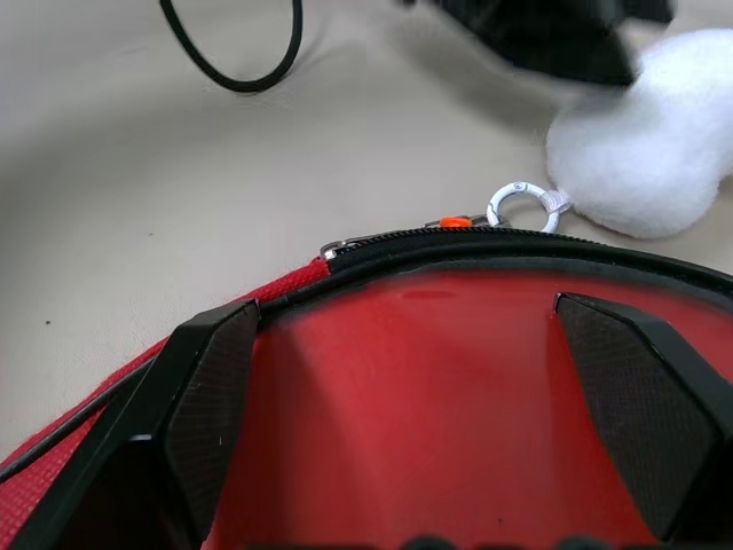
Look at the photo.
The segment joining the table tennis paddle at <436, 390> and the surface at <386, 394> has a length of 1.1cm.
The depth of the table tennis paddle at <436, 390> is 9.8cm.
Measured from the camera, the surface at <202, 361> is 7.0cm away.
Comparing how far the surface at <430, 320> and the surface at <663, 414> are from the camera, the farther is the surface at <430, 320>.
